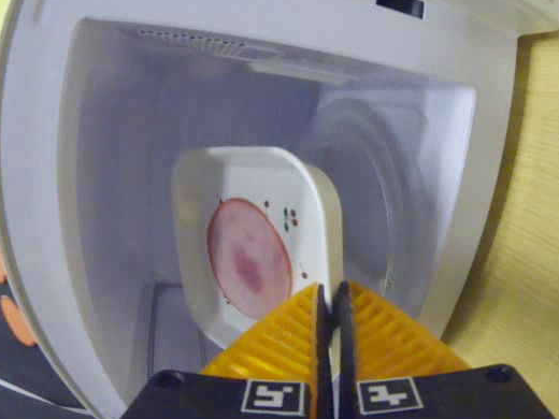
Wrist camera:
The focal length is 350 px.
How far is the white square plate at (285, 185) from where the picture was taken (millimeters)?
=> approximately 164mm
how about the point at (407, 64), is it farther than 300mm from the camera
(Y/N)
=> N
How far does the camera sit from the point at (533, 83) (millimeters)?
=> approximately 142mm
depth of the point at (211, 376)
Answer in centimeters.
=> approximately 7.6cm
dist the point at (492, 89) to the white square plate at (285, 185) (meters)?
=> approximately 0.120m
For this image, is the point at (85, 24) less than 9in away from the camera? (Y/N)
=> Y
